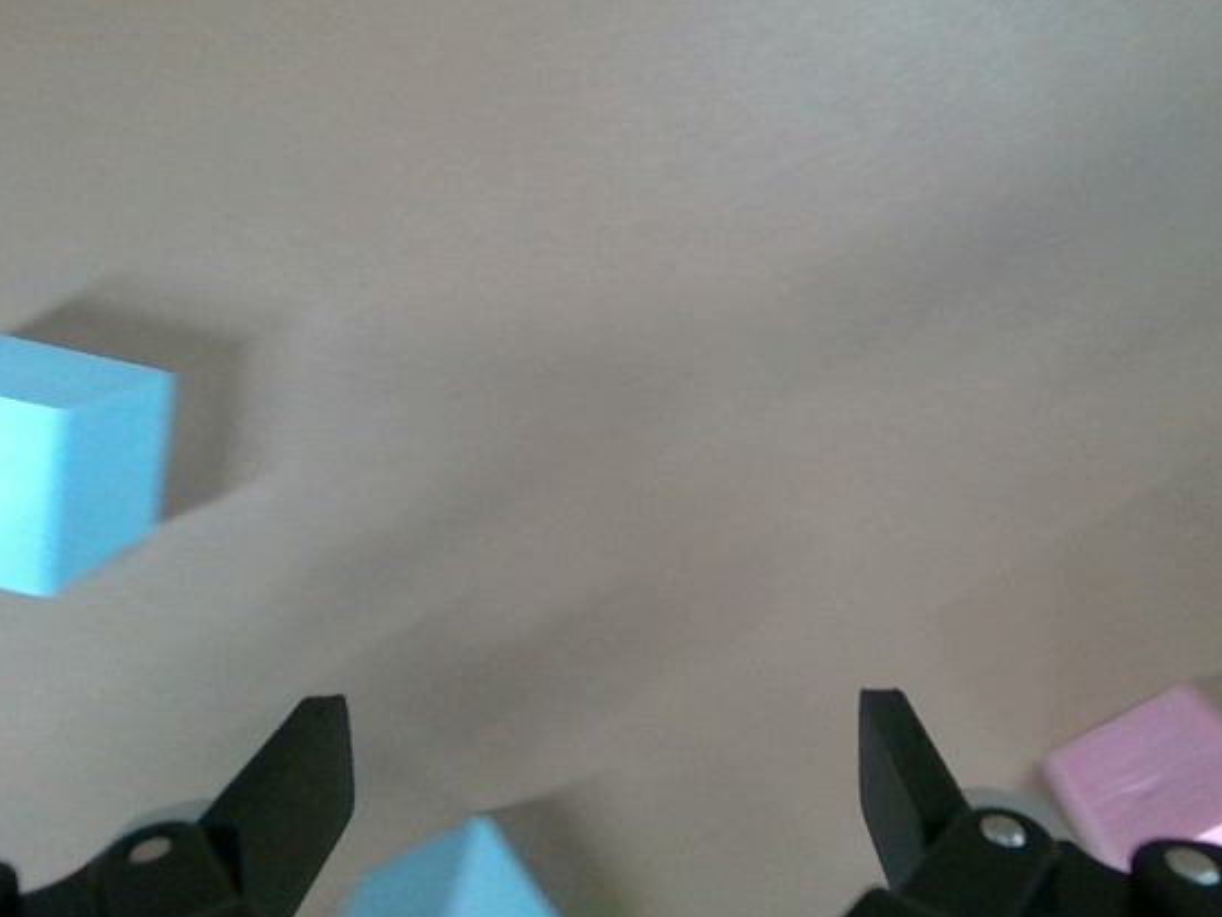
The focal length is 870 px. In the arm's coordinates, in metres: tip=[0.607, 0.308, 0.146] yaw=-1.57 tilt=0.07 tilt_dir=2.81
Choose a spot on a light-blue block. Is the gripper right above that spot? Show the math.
Light-blue block: at (56, 433)
Where the gripper would land: (638, 483)
Gap right in the picture ~ -0.165 m
Gap up in the picture ~ 0.035 m
Picture right, in the arm's axes = (cos(yaw), sin(yaw)) = (cos(-1.57), sin(-1.57)) = (0.001, -1.000)
Picture up, in the arm's axes = (-sin(yaw), cos(yaw)) = (1.000, 0.001)
Move = gap right * picture right + gap up * picture up = -0.165 * (0.001, -1.000) + 0.035 * (1.000, 0.001) = (0.035, 0.165) m
Goal = tip + move = (0.607, 0.308) + (0.035, 0.165) = (0.642, 0.473) m
Length of the move = sqrt(0.035**2 + 0.165**2) = 0.169 m
Lined up (within 0.02 m)? 0.169 >= 0.02, so no
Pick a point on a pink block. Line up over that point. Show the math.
Pink block: at (1171, 768)
Where the gripper would land: (638, 483)
Gap right in the picture ~ 0.186 m
Gap up in the picture ~ -0.099 m
Picture right, in the arm's axes = (cos(yaw), sin(yaw)) = (cos(-1.57), sin(-1.57)) = (0.001, -1.000)
Picture up, in the arm's axes = (-sin(yaw), cos(yaw)) = (1.000, 0.001)
Move = gap right * picture right + gap up * picture up = 0.186 * (0.001, -1.000) + (-0.099) * (1.000, 0.001) = (-0.099, -0.186) m
Goal = tip + move = (0.607, 0.308) + (-0.099, -0.186) = (0.508, 0.122) m
Length of the move = sqrt((-0.099)**2 + (-0.186)**2) = 0.211 m
Lined up already (within 0.02 m)? 0.211 >= 0.02, so no
